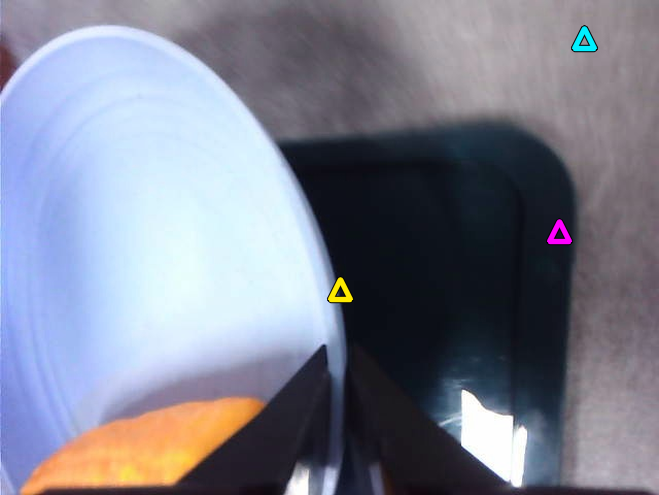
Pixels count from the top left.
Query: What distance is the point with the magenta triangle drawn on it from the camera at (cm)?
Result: Its depth is about 12.9 cm.
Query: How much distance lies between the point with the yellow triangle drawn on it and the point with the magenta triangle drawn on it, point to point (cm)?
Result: The distance is about 7.3 cm.
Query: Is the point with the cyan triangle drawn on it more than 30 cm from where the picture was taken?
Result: Nope.
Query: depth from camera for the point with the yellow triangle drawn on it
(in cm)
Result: Approximately 16.5 cm.
